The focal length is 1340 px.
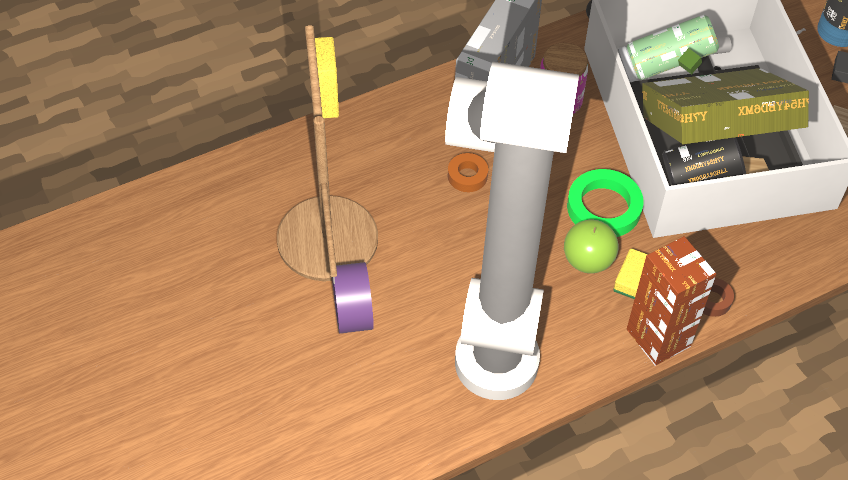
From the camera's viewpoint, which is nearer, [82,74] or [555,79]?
[555,79]

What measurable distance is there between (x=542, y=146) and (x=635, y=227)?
596 millimetres

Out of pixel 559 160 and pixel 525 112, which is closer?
pixel 525 112

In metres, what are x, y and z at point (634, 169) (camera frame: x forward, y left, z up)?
(2.092, -0.329, 0.110)

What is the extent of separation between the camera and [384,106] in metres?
2.194

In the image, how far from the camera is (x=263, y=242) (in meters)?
2.034

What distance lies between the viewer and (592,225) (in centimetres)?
197.2

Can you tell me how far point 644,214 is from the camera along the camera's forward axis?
2.076 m

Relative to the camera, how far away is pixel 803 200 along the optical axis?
2.049 metres

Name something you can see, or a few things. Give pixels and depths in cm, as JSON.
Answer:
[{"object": "box", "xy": [670, 300], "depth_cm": 179.2}]

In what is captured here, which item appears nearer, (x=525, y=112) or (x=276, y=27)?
(x=525, y=112)

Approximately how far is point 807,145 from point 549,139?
2.659 ft

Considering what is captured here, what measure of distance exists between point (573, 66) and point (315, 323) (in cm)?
58.0

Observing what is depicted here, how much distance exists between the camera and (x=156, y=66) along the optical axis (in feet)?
11.294

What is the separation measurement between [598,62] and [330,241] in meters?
0.623

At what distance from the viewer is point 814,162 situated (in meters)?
2.129

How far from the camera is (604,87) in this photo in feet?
7.181

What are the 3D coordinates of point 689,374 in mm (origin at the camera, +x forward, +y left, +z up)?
(2947, -585, -296)
